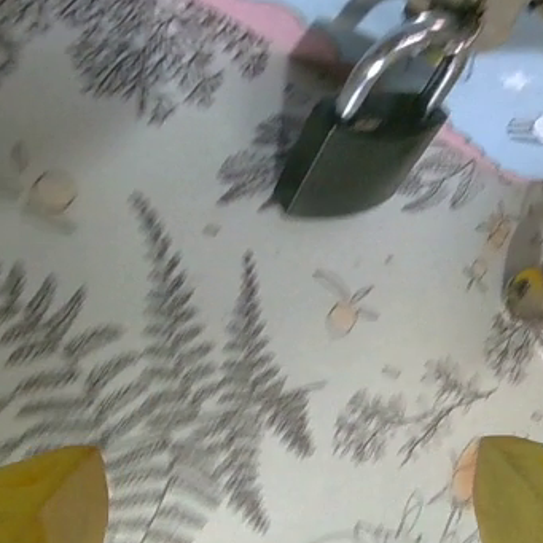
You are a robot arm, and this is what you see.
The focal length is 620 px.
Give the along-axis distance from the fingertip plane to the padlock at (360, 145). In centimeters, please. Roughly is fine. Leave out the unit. 5
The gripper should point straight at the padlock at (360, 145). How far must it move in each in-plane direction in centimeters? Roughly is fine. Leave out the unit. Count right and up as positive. 1, 4
